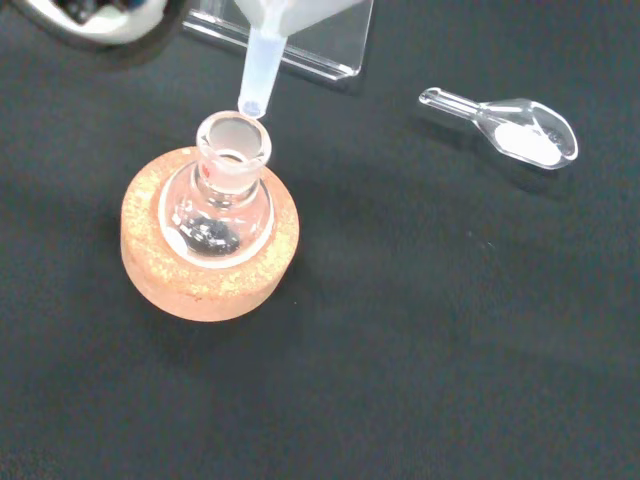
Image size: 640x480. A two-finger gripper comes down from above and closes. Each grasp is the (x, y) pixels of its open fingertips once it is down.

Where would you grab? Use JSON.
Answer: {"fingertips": [[140, 157], [298, 200]]}

